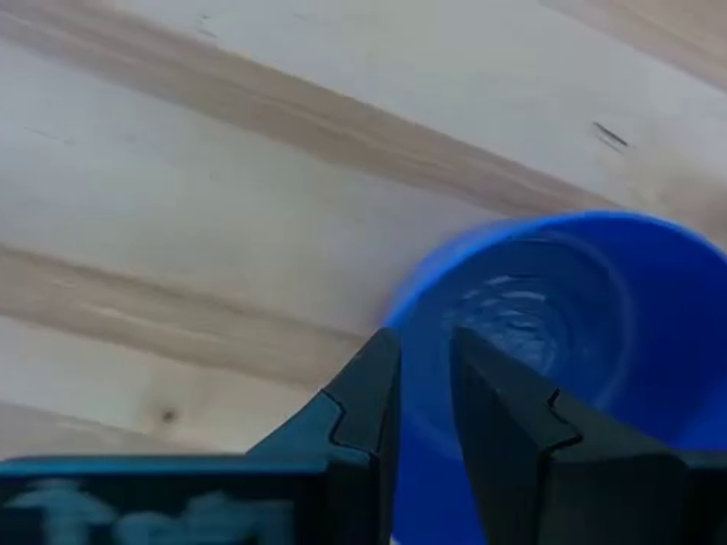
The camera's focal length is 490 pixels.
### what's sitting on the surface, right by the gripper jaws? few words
A round blue container

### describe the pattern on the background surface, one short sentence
It has alternating pale and darker tan bands running diagonally.

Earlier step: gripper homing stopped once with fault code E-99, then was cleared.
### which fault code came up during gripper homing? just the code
E-99

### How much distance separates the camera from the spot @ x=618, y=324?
The depth is 16.6 cm.

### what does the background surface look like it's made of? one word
Wood

